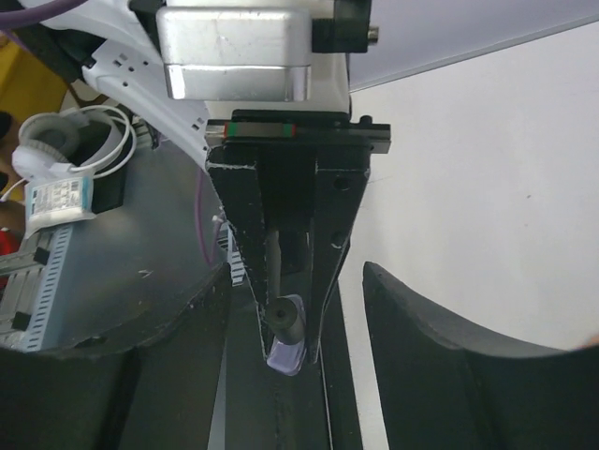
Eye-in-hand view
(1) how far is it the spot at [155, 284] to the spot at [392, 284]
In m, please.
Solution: 0.536
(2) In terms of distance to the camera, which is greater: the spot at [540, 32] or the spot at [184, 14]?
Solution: spot at [540, 32]
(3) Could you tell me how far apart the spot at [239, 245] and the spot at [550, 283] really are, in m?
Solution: 0.412
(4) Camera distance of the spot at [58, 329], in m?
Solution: 0.593
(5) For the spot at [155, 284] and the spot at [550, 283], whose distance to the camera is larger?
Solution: spot at [155, 284]
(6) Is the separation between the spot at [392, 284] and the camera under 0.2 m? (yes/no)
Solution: yes
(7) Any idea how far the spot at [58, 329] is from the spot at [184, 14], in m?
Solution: 0.661
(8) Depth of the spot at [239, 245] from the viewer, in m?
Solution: 0.176
